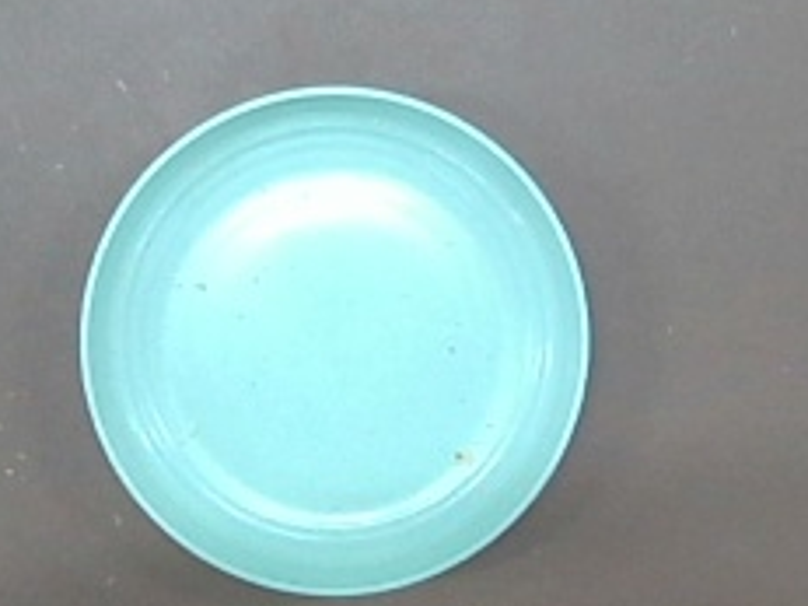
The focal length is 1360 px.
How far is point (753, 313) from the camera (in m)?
0.552
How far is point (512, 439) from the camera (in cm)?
54.8
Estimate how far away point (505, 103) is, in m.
0.536
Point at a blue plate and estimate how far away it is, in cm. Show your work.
Position in the image: (337, 320)
Opposite edges: (334, 89), (334, 593)
Apparent size = 593 - 89 = 504 px
True size: about 19.8 cm
Depth = focal length * true size / apparent size = 1360 * 19.8 / 504 = 53.4 cm
